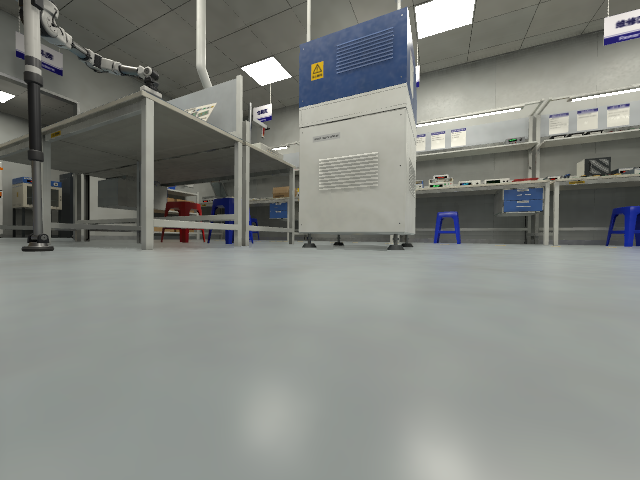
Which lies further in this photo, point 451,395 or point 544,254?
point 544,254

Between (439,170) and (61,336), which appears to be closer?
(61,336)

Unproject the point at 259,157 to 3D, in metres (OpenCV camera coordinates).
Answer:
(-0.532, -0.725, 2.254)

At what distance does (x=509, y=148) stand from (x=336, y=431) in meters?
4.800

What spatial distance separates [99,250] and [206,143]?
3.483 ft

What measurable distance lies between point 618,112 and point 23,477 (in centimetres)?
547.5

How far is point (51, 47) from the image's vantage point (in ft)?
11.870

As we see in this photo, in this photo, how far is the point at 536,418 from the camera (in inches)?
4.09

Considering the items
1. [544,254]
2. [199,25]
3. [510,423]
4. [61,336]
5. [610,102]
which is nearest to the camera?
[510,423]

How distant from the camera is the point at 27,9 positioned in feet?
3.596

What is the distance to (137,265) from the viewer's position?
62.5 centimetres

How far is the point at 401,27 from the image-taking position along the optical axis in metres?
1.506

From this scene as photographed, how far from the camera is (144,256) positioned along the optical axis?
0.899 m

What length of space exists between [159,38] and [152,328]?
505.0cm

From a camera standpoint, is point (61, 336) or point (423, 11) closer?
point (61, 336)

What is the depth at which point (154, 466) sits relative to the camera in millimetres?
81

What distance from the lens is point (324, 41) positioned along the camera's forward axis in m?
1.715

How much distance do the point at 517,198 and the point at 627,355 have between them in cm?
393.2

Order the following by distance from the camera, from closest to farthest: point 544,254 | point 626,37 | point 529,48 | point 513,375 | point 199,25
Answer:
point 513,375, point 544,254, point 199,25, point 626,37, point 529,48

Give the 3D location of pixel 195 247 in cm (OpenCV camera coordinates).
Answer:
(-80.4, 4.8, 165.7)

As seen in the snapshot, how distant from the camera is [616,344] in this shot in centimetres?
17.8

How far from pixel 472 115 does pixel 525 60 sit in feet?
4.070

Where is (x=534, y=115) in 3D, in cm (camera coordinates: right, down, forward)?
(314.9, -182.8, 376.5)
